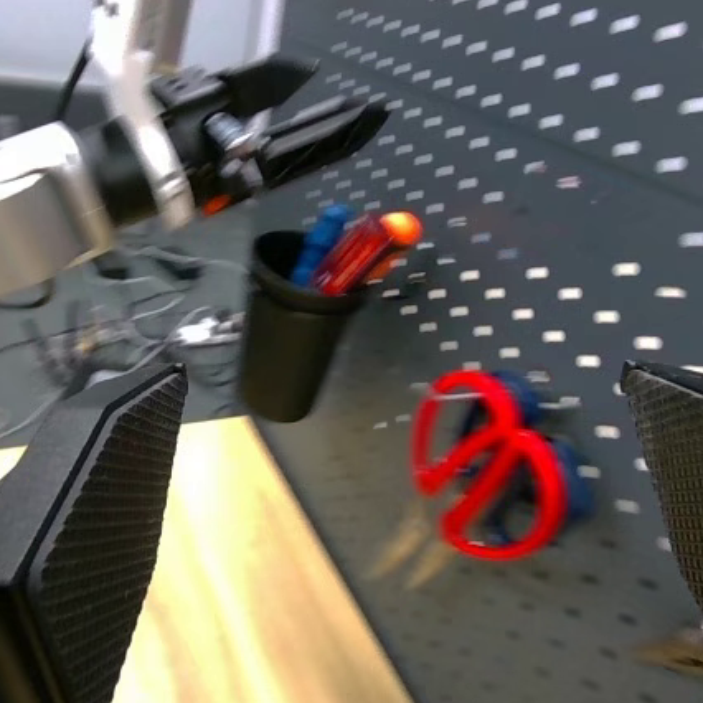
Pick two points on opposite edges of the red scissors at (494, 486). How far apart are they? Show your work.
True size ≈ 8.8 cm
Edge pixels: (438, 378), (529, 554)
Apparent size = √((529 - 438)² + (554 - 378)²) = 198 px
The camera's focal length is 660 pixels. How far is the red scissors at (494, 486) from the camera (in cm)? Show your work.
Depth = focal length · true size / apparent size = 660 · 8.8 / 198 = 29.3 cm
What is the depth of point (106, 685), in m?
0.069
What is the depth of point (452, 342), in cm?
36.8
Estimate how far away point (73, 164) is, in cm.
26.9
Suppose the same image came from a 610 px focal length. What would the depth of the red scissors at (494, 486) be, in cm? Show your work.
Depth = focal length · true size / apparent size = 610 · 8.8 / 198 = 27.1 cm
